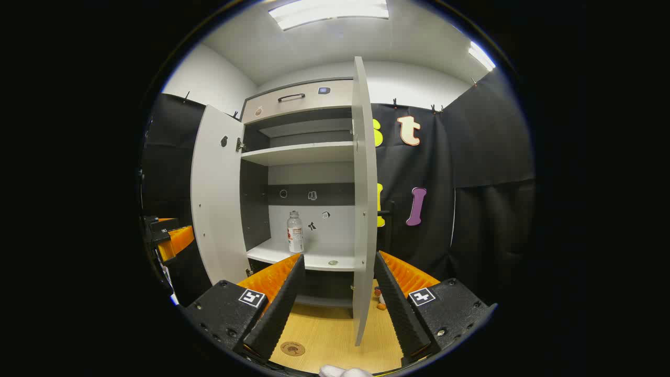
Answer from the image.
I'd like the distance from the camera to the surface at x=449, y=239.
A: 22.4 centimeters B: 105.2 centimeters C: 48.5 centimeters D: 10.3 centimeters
B
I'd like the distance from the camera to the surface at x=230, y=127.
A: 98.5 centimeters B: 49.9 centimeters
B
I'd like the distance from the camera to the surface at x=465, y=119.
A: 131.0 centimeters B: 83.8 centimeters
B
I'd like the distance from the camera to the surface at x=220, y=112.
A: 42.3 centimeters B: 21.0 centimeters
A
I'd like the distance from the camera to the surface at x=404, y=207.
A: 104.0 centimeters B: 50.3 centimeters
A
